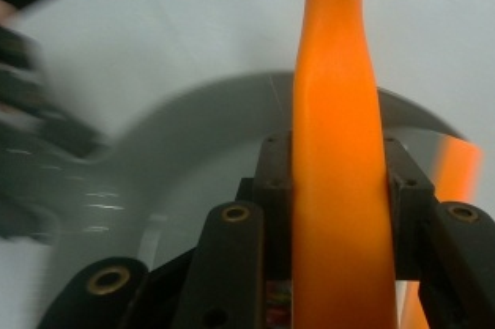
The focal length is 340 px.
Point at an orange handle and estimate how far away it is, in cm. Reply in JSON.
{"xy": [342, 249], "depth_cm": 7.5}
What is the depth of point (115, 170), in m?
0.160
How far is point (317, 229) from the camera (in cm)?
7.7
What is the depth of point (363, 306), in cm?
7.1
